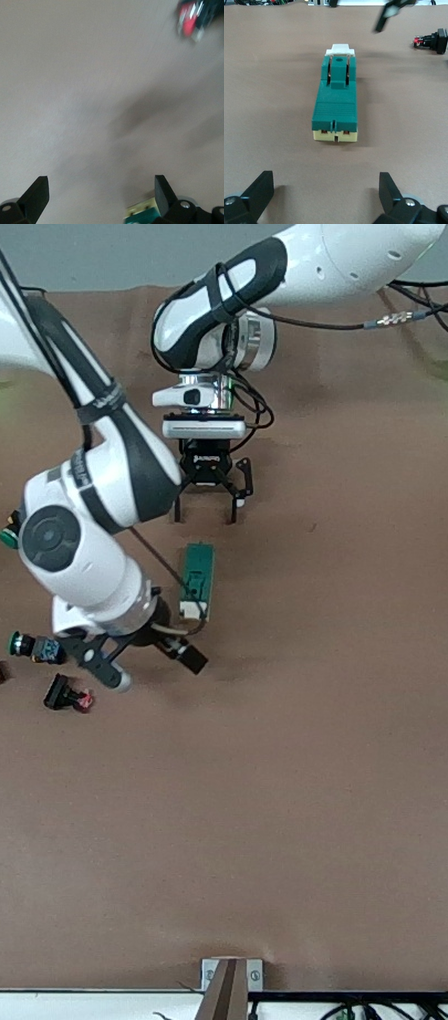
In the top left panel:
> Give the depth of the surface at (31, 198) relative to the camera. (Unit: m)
0.118 m.
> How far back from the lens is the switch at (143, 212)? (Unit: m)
0.207 m.
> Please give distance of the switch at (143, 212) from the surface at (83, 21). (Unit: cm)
22.0 cm.
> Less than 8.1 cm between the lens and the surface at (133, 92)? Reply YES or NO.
NO.
